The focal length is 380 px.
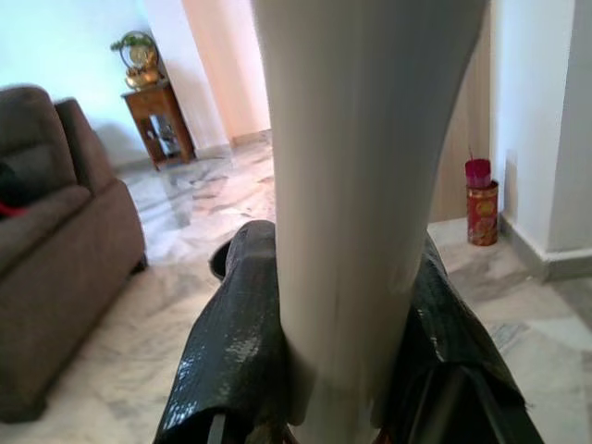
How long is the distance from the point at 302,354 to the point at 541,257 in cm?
120.9

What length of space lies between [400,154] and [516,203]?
1283 millimetres

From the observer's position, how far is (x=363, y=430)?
70mm

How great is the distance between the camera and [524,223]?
1.131 m

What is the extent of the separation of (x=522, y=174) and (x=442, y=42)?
1226 millimetres

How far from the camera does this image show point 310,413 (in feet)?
0.218

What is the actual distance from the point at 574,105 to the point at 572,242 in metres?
0.381

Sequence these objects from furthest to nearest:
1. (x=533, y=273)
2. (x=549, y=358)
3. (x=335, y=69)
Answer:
(x=533, y=273) → (x=549, y=358) → (x=335, y=69)

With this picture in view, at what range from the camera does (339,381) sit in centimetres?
6.0

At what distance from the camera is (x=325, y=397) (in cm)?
6.3

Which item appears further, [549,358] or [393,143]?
[549,358]

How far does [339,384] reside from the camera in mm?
61

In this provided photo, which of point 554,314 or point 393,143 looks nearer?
point 393,143

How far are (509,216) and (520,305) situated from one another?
1.061 feet

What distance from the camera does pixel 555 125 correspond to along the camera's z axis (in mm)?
903

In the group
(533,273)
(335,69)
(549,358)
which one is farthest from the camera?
(533,273)

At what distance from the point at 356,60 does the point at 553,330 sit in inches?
44.85

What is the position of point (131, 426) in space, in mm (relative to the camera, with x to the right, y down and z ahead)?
(-441, 548, 990)

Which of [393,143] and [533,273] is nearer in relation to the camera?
[393,143]

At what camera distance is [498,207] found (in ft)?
4.258

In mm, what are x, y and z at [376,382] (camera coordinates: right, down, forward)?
(13, 27, 62)

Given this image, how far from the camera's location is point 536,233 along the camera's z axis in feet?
3.507

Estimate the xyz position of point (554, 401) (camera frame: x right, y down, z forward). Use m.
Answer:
(0.563, 0.400, 0.822)
